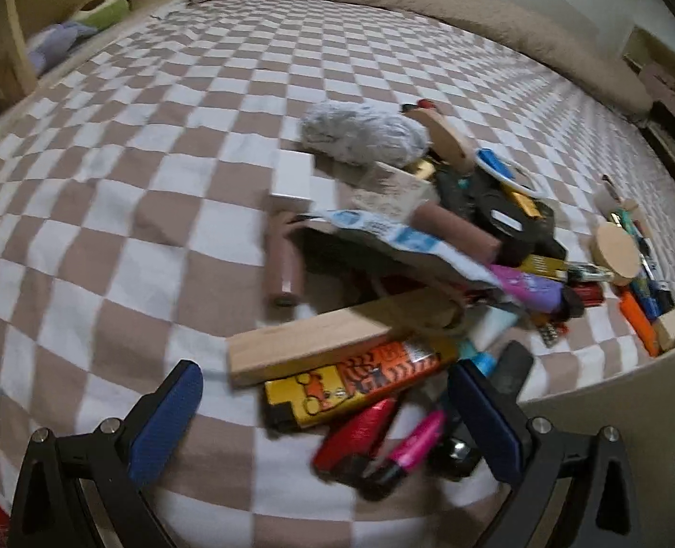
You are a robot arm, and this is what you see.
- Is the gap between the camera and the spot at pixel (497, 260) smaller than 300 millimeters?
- Yes.
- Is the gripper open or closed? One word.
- Open
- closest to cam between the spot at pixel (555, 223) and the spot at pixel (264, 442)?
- The spot at pixel (264, 442).
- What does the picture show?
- A robot gripper is positioned over a cluttered pile of small objects, including markers and wooden pieces, on a checkered cloth.
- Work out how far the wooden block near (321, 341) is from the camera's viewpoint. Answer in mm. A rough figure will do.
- 110 millimeters.
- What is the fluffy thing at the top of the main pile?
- A grey, fuzzy ball, like yarn
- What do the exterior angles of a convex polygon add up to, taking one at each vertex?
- They always add up to 360 degrees.
